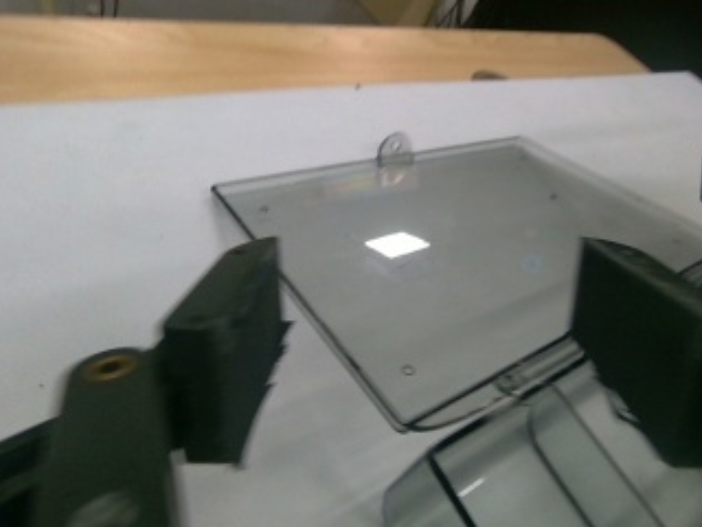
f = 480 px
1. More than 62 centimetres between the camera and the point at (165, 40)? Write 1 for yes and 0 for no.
0
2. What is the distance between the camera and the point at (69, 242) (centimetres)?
16.2 centimetres.
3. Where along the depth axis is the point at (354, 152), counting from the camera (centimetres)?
23.2 centimetres.
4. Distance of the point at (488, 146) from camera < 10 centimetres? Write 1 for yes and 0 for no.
0
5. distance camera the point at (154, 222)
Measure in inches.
6.9 inches.
